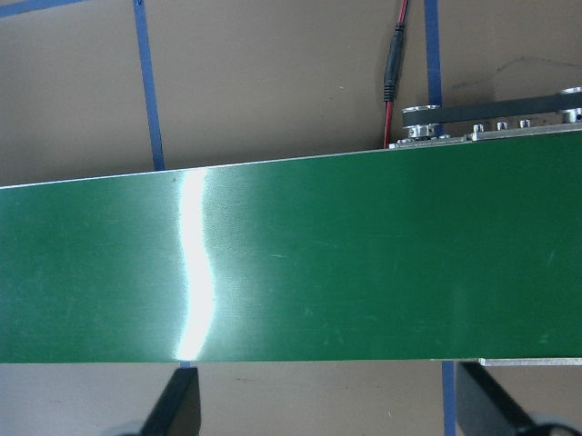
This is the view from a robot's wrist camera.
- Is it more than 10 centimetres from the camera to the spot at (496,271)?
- Yes.
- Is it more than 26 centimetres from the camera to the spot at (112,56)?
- Yes.
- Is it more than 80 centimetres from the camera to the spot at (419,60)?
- No.
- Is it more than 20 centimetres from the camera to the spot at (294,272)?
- Yes.
